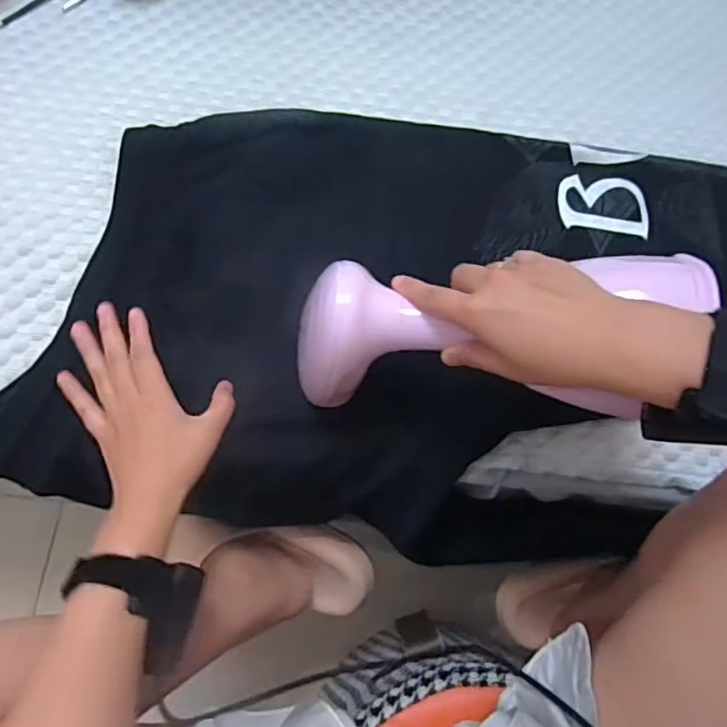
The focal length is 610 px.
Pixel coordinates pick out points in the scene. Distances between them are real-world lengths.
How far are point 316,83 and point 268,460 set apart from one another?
0.36m

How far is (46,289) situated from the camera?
0.53 metres

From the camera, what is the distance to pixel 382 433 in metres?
0.53

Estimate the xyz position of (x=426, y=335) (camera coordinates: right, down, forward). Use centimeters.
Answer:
(4.2, -2.1, 40.3)

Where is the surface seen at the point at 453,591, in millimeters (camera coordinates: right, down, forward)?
(145, 356, 1010)

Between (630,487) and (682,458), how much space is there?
0.168 ft

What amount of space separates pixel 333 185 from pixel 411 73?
153 mm

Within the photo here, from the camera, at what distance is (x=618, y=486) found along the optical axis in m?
0.52

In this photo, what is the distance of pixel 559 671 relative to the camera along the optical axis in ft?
1.51

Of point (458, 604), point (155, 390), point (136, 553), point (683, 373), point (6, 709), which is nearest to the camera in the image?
point (683, 373)

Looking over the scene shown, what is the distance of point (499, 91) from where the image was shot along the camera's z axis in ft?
1.94

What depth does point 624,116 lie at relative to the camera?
0.59 m

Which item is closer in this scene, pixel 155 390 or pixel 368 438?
pixel 155 390

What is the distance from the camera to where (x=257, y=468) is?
20.75 inches

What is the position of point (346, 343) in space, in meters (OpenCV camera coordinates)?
(-0.010, -0.015, 0.400)

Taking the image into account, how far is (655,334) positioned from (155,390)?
348mm

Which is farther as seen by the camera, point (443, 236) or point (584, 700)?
point (443, 236)

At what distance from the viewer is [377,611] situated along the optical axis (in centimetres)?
102.9

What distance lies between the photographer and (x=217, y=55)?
0.59m

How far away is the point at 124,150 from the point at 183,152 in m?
0.05

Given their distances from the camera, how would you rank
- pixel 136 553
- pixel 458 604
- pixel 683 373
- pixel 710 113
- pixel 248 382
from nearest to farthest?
pixel 683 373
pixel 136 553
pixel 248 382
pixel 710 113
pixel 458 604

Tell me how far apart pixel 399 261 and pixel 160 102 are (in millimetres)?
282

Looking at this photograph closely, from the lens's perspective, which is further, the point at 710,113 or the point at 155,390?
the point at 710,113
